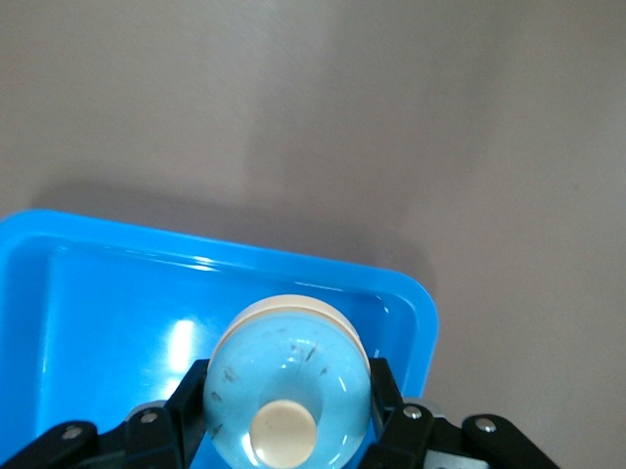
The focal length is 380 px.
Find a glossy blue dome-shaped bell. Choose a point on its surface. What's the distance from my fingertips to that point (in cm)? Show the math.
Where the fingertips would meet: at (290, 373), depth ≈ 16.4 cm
Glossy blue dome-shaped bell: at (288, 388), depth ≈ 11.7 cm
Ahead = object depth − fingertip depth = 11.7 − 16.4 = -4.7 cm
Right of the fingertips ≈ 0.2 cm
Down from the fingertips ≈ -1.3 cm
Distance = √(ahead² + right² + down²) = √((-4.7)² + 0.2² + (-1.3)²) = 4.9 cm
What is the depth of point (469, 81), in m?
0.239
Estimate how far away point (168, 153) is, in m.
0.230
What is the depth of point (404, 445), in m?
0.093
